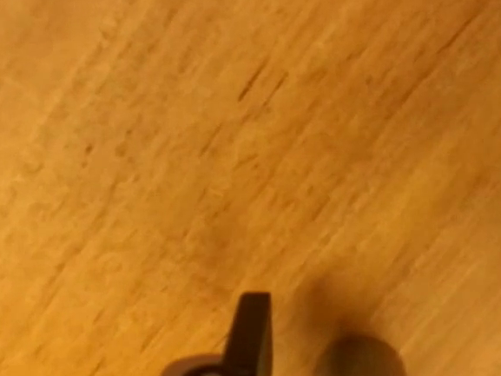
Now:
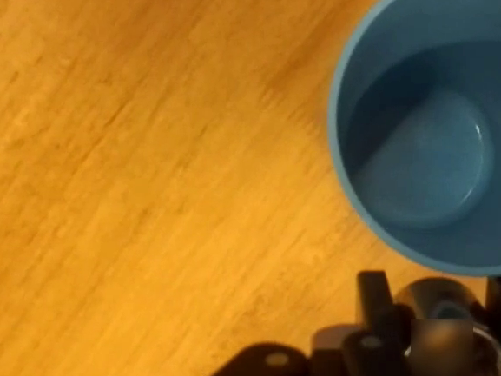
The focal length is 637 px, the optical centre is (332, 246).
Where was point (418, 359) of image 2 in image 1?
moved
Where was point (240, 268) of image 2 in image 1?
out of view
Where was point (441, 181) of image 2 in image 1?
out of view
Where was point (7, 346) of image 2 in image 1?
hidden
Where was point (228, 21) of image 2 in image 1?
out of view
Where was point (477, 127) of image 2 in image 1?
out of view
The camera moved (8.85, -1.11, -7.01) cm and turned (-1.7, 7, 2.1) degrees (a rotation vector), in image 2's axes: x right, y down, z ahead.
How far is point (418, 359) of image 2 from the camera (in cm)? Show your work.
Match in image 1: it moved, so can't triangulate
Estimated depth ≈ 15.2 cm
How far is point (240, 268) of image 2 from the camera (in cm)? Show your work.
Match in image 1: out of view, so can't triangulate
Estimated depth ≈ 25.1 cm
